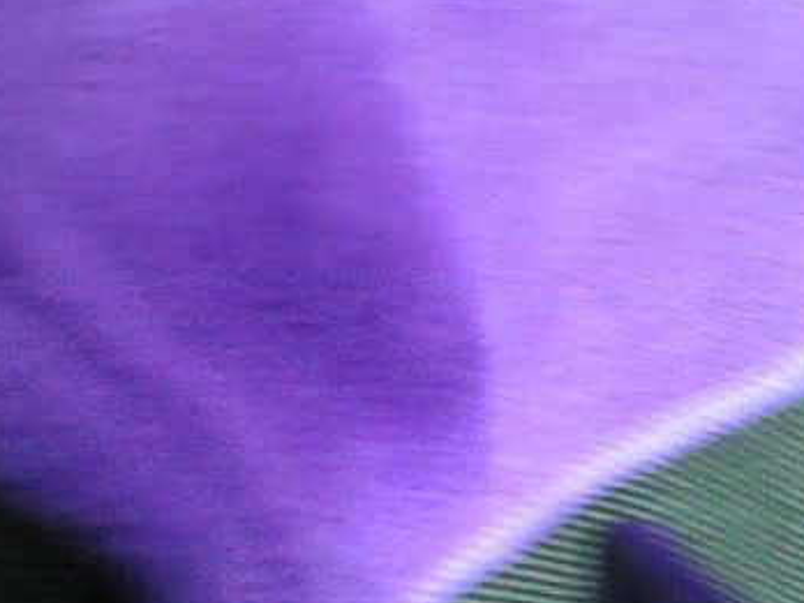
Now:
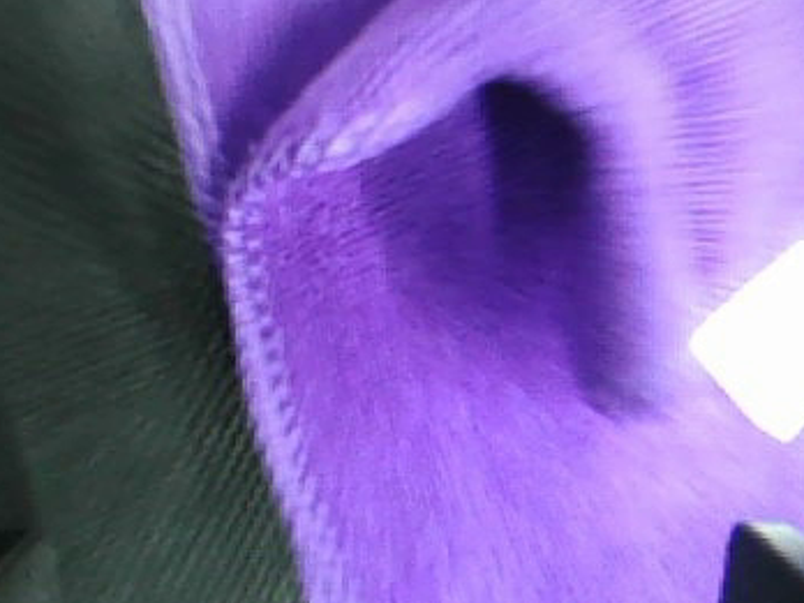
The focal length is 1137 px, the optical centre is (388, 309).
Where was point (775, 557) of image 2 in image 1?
on the gripper
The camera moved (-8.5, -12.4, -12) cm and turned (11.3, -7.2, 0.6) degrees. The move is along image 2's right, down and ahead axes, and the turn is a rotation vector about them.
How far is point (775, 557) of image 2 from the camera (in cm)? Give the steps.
Same point in image 1: it moves with the camera, so can't triangulate
Depth by eye: about 10.7 cm
